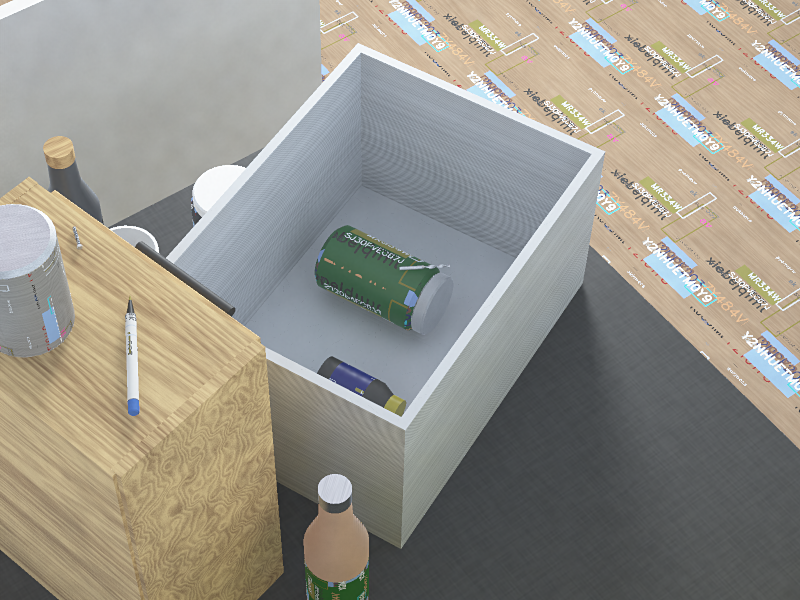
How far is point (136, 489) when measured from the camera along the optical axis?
50.61 inches

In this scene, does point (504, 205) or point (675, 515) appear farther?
point (504, 205)

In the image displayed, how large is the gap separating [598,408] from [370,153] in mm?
399

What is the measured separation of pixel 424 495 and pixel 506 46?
1723mm

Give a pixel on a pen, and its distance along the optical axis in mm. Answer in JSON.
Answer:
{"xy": [132, 360], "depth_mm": 1310}

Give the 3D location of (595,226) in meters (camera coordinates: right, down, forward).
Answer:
(0.350, -0.131, 2.938)

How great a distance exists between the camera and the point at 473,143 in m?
1.779

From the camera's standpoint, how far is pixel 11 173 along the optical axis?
2077 millimetres

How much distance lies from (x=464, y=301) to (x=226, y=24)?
1.811 ft

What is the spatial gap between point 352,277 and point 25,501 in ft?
1.543

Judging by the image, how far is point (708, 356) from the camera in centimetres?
276.9

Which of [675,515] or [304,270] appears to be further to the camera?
[304,270]

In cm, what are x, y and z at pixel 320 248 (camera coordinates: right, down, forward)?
(-9.1, -5.9, 188.6)

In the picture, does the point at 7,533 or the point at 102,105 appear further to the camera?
the point at 102,105

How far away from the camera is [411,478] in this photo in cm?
157.2

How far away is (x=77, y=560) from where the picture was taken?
1476 millimetres

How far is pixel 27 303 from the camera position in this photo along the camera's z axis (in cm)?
126.4

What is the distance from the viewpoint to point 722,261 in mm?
2894
